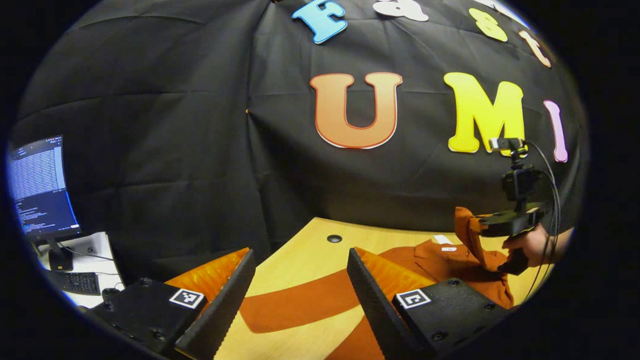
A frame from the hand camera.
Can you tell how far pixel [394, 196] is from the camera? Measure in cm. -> It's roughly 67.5 cm from the lens.
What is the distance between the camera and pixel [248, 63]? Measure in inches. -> Roughly 27.6 in.
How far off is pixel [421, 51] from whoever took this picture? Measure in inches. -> Roughly 19.9 in.
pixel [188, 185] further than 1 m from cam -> No
